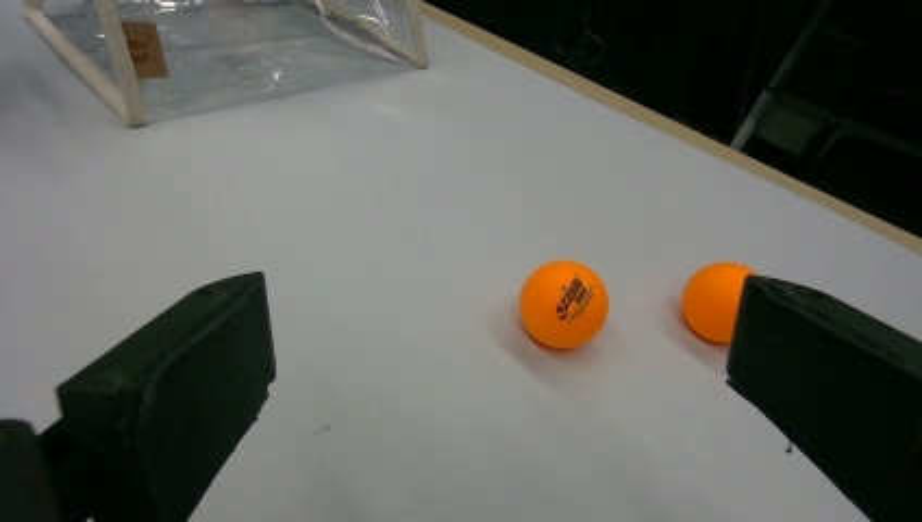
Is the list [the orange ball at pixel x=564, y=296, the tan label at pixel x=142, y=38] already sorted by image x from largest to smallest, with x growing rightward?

yes

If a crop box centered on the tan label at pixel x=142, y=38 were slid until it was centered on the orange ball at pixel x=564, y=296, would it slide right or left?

right

